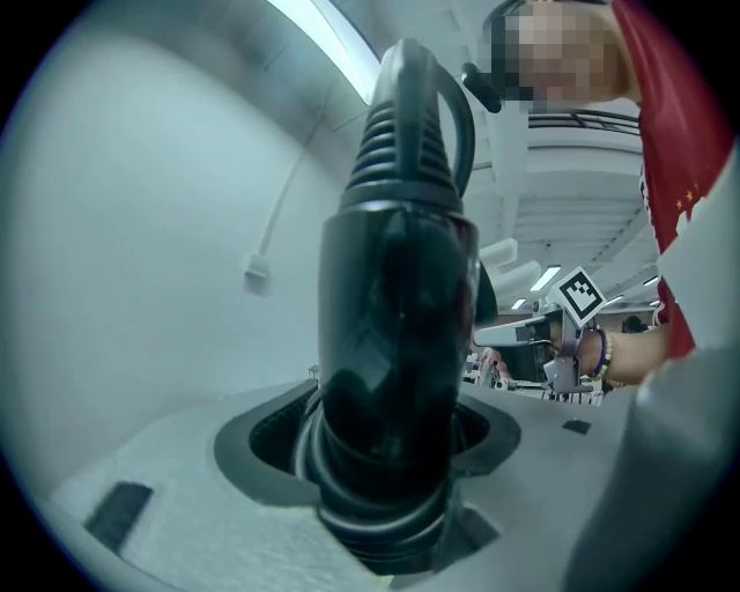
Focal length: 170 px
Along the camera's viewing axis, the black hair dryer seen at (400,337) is 0.058 m out.
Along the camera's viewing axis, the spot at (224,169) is 0.554 m out.
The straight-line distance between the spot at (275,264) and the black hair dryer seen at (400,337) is 0.909 m.
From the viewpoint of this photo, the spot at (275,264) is 0.811 m away.
